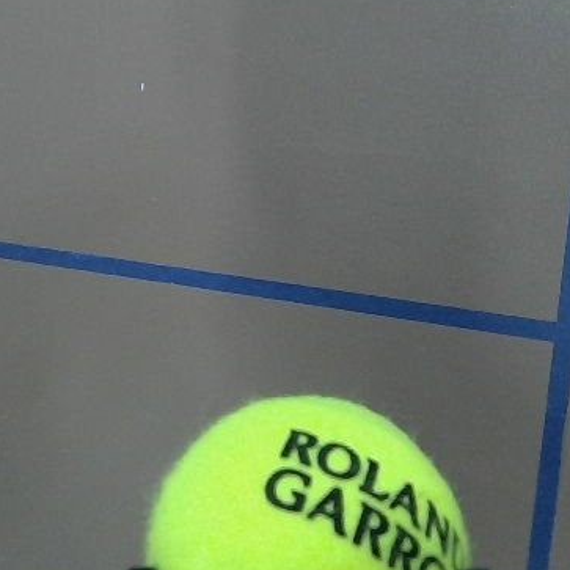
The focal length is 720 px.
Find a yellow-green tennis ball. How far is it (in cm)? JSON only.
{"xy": [303, 490], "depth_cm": 13.5}
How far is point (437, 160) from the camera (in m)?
0.38
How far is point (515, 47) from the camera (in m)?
0.37
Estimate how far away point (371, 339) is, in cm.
38.3
